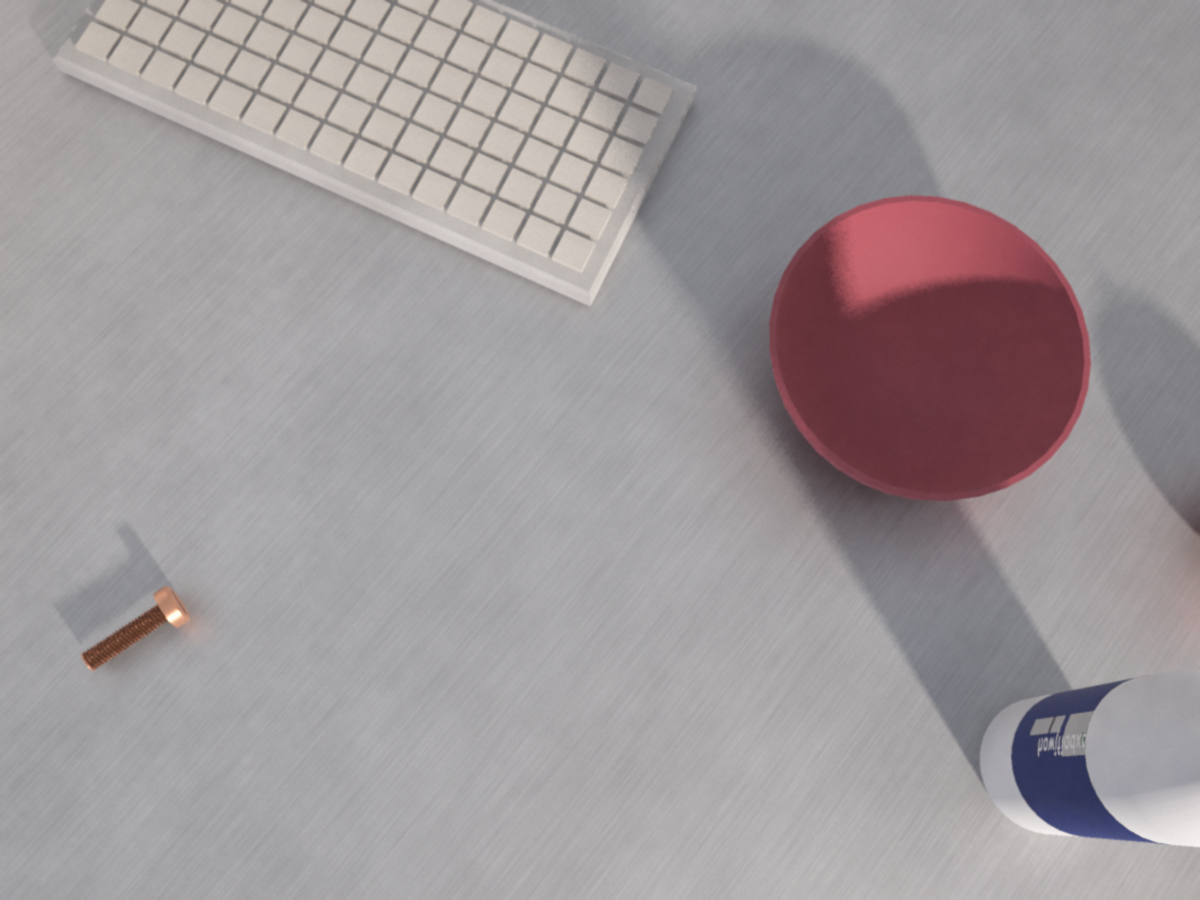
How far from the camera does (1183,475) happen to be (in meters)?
0.599

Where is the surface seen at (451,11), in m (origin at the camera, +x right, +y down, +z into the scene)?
(-0.077, -0.226, 0.634)

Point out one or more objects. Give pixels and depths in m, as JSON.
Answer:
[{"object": "bowl", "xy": [929, 348], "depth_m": 0.607}, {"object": "bolt", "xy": [138, 628], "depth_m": 0.548}]

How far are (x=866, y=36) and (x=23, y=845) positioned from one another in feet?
1.869

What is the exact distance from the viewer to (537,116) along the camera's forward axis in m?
0.623

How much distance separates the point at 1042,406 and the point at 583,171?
248 millimetres

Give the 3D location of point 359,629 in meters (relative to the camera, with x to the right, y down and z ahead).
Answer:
(-0.110, 0.082, 0.564)

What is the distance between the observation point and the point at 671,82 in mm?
631

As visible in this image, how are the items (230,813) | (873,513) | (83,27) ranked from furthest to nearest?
(83,27)
(873,513)
(230,813)

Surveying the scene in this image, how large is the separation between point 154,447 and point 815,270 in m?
0.326

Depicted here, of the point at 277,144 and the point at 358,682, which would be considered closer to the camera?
the point at 358,682

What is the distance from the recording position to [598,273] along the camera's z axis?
0.601m

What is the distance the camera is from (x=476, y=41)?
63.0 cm

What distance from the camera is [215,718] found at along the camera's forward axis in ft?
1.809

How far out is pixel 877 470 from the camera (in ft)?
1.885

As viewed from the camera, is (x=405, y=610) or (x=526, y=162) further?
(x=526, y=162)

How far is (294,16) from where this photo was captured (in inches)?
24.79

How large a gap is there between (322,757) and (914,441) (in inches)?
12.32
